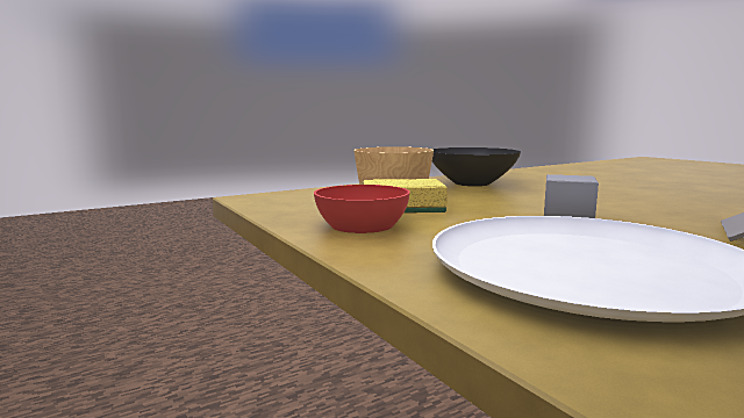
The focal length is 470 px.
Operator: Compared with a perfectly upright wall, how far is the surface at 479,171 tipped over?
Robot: 41°
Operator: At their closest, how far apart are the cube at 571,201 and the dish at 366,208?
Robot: 14.1 centimetres
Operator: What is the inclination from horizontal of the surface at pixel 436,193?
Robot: 88°
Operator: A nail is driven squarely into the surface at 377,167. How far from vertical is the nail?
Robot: 81°
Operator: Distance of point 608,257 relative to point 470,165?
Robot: 35.9 centimetres
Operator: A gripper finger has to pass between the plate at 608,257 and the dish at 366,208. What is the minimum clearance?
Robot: 6.2 centimetres
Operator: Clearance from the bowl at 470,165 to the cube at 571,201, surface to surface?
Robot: 18.3 centimetres
